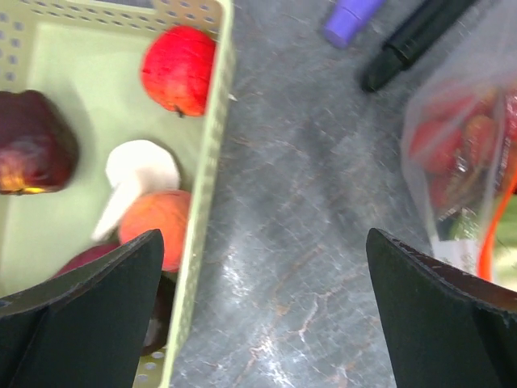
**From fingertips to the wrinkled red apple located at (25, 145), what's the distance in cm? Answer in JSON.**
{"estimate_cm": 22.0}

